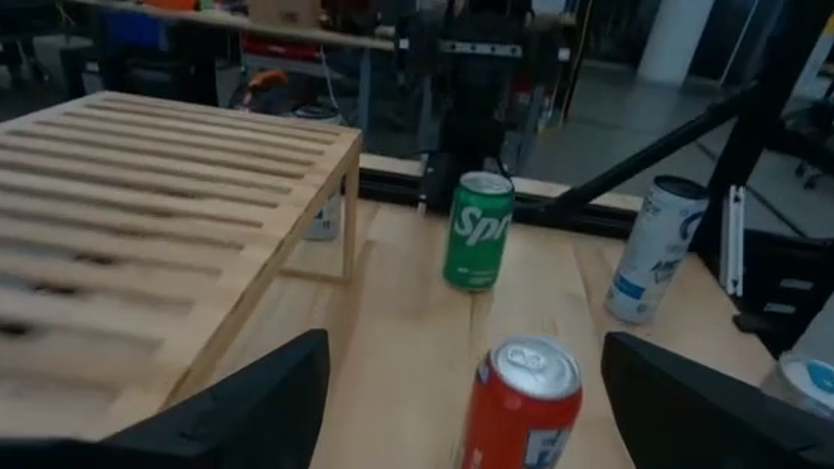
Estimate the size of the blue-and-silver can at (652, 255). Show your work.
True size ≈ 16.0 cm
Edges: (623, 320), (686, 181)
Apparent size = √((686 - 623)² + (320 - 181)²) = 153 px
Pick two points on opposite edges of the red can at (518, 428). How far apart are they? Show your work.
True size ≈ 6.0 cm
Edges: (465, 415), (564, 440)
Apparent size = √((564 - 465)² + (440 - 415)²) = 102 px
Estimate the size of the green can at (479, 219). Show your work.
True size ≈ 13.1 cm
Edges: (466, 290), (489, 172)
Apparent size = √((489 - 466)² + (290 - 172)²) = 120 px
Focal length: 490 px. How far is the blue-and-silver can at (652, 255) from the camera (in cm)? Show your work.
Distance from the camera = focal length × true size / apparent size = 490 × 16.0 / 153 = 51.2 cm
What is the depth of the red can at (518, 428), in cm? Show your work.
Distance from the camera = focal length × true size / apparent size = 490 × 6.0 / 102 = 28.8 cm
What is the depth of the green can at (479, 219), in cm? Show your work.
Distance from the camera = focal length × true size / apparent size = 490 × 13.1 / 120 = 53.5 cm
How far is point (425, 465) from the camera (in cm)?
35.7
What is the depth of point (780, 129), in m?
0.885
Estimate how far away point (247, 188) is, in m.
0.322
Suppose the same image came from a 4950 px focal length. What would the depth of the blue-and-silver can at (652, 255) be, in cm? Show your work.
Distance from the camera = focal length × true size / apparent size = 4950 × 16.0 / 153 = 517.6 cm
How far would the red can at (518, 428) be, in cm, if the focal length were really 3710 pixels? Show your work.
Distance from the camera = focal length × true size / apparent size = 3710 × 6.0 / 102 = 218.2 cm
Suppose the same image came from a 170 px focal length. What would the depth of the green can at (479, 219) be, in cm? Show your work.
Distance from the camera = focal length × true size / apparent size = 170 × 13.1 / 120 = 18.6 cm
